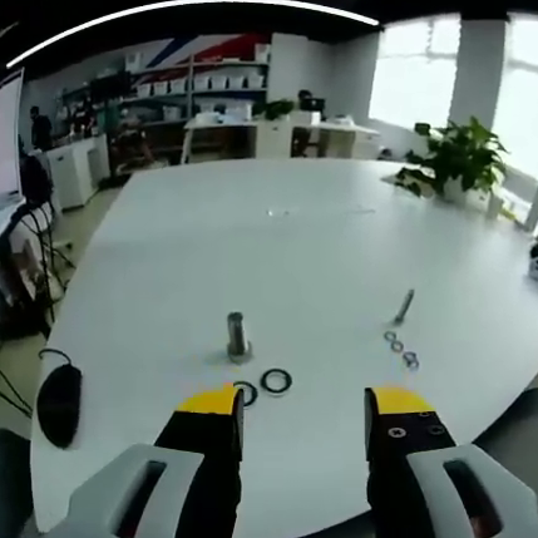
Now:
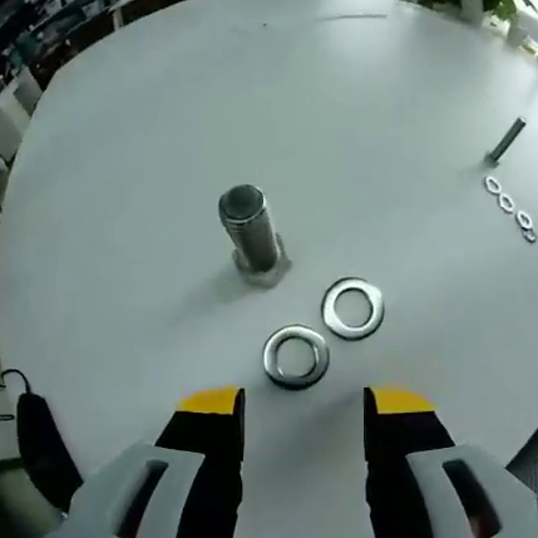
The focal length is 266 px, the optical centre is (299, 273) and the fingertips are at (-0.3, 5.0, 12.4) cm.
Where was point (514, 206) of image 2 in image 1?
[404, 348]
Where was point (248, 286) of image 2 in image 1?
[230, 361]
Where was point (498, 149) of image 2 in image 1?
[400, 313]
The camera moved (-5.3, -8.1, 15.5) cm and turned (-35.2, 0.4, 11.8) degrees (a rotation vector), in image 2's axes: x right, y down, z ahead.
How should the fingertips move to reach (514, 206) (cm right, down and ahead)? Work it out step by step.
Match in image 1: (404, 348)
Lens distortion: too large to triangulate
Estimated depth ≈ 18.2 cm
Right of the camera ≈ 20.1 cm
Down from the camera ≈ -6.3 cm
From the fingertips = (right, down, depth) - fingertips = (20.1, -6.3, 18.2) - (-0.3, 5.0, 12.4) = (20.4, -11.3, 5.8) cm
If I closed now, would that point be between the fingertips? no
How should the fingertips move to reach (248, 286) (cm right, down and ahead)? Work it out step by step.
Match in image 1: (230, 361)
Lens distortion: too large to triangulate
Estimated depth ≈ 16.1 cm
Right of the camera = (x - centre x) * depth / focal length = (248 - 299) * 16.1 / 266 = -3.1 cm
Down from the camera = (y - centre y) * depth / focal length = (286 - 273) * 16.1 / 266 = 0.8 cm
From the fingertips = (right, down, depth) - fingertips = (-3.1, 0.8, 16.1) - (-0.3, 5.0, 12.4) = (-2.8, -4.2, 3.7) cm
If I closed now, would that point be between the fingertips? no
